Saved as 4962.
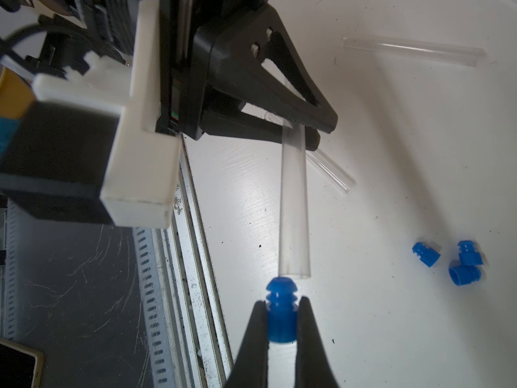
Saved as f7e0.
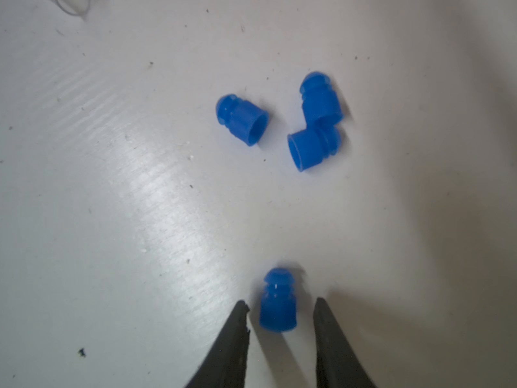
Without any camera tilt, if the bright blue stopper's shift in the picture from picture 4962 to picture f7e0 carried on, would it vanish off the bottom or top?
top
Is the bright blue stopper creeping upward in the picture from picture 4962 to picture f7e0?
yes
